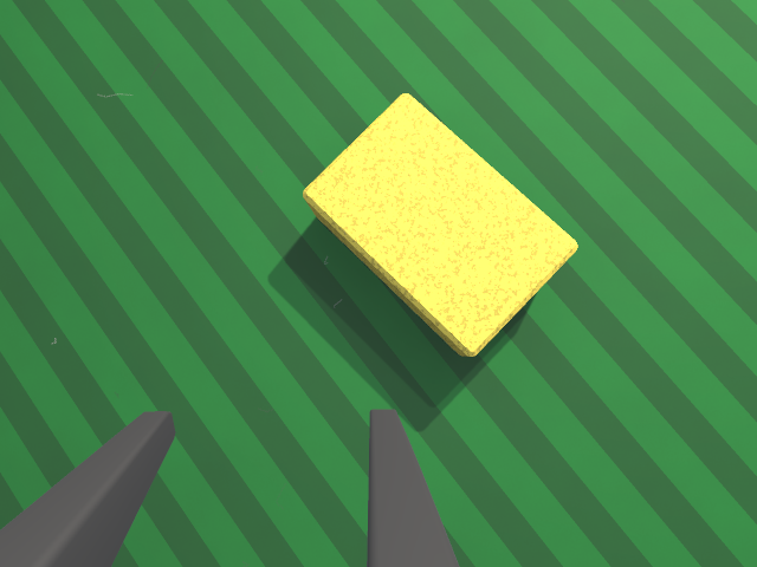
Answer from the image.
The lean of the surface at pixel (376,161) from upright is 90 deg.
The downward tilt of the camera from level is 81 deg.
